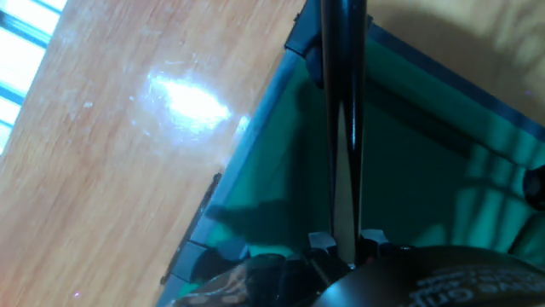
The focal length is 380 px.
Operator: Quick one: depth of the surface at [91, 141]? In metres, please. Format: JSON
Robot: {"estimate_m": 0.285}
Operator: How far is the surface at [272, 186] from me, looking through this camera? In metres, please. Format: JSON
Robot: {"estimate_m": 0.249}
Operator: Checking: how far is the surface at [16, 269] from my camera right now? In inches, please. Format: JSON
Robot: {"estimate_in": 11.5}
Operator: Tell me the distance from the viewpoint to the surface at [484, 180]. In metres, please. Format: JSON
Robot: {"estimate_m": 0.263}
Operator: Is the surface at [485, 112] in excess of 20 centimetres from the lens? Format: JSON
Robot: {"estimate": true}
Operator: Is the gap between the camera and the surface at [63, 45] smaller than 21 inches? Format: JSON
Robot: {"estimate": true}
